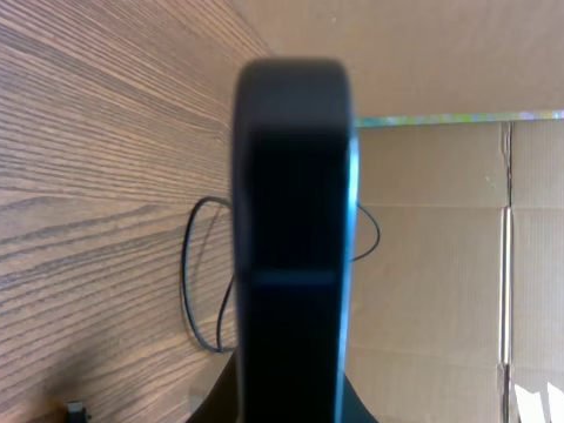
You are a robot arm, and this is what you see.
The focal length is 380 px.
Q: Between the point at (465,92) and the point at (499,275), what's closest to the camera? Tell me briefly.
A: Should be the point at (465,92).
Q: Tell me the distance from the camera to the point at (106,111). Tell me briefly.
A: Close to 28.1 centimetres.
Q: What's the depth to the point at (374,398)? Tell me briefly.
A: Its depth is about 100.1 centimetres.
